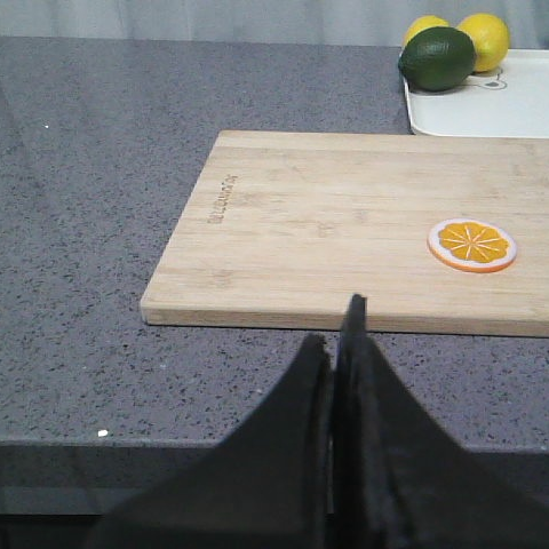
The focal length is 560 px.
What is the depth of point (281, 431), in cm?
8.0
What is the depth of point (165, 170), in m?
0.489
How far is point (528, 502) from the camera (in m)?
0.065
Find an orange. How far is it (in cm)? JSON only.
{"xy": [469, 245], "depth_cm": 37.3}
